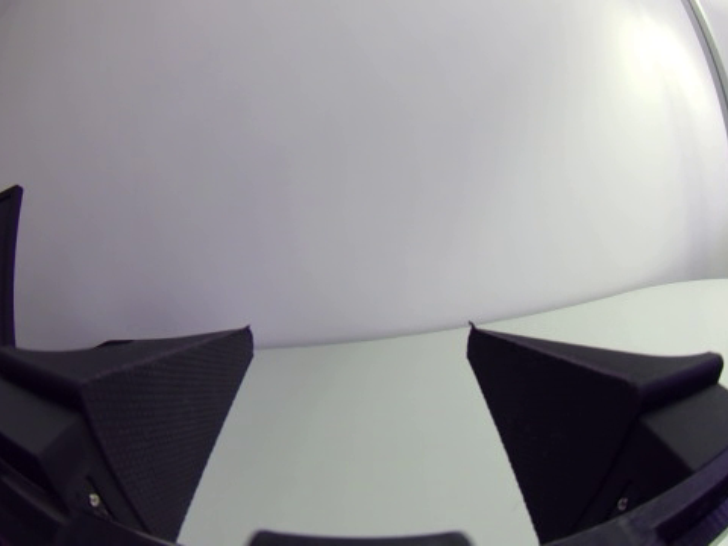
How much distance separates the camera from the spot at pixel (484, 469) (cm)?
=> around 31.0 cm
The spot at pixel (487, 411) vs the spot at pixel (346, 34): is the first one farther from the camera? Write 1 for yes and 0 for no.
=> 0
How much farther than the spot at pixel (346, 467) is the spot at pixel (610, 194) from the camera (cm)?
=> around 38.9 cm
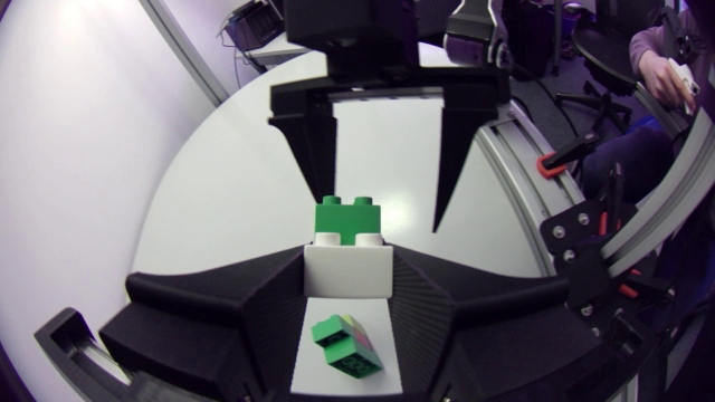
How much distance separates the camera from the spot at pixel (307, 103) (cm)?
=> around 15.6 cm
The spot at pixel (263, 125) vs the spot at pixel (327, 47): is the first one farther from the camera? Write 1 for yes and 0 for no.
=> 1
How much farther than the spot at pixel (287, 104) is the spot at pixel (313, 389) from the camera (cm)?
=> around 6.3 cm
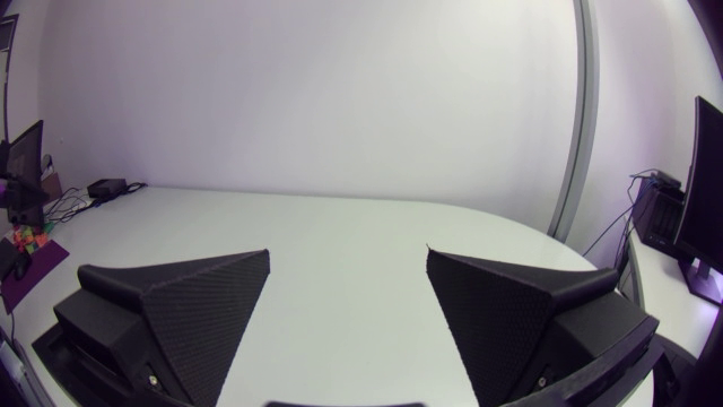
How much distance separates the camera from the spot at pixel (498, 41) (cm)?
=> around 59.2 cm
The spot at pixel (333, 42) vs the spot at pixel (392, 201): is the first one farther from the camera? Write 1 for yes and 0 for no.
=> 0
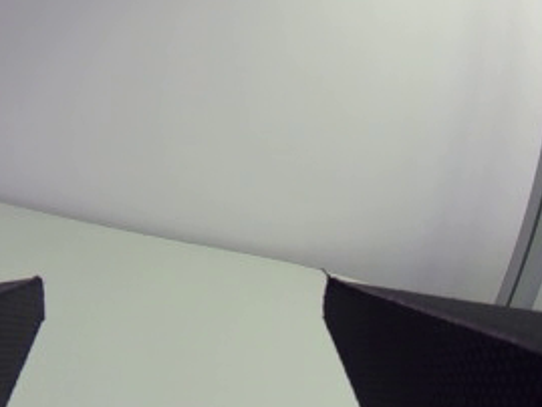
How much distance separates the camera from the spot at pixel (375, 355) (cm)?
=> around 9.2 cm
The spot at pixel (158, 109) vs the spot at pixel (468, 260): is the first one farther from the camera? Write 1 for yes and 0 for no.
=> 0
